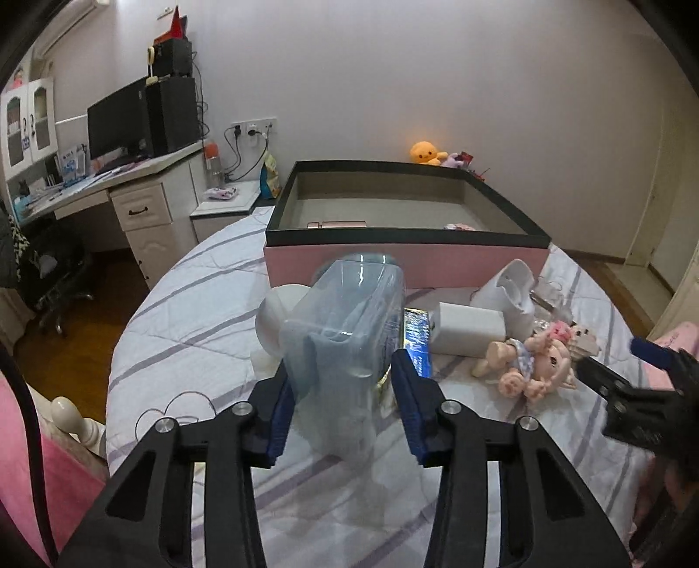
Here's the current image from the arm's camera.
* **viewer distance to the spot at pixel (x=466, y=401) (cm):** 14.5
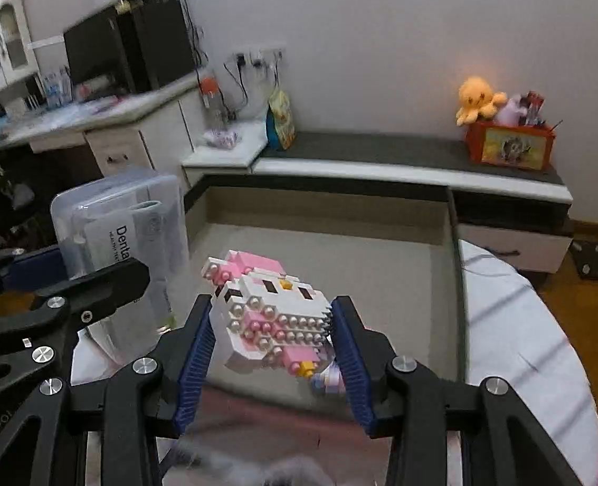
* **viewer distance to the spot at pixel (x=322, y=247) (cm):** 32.2
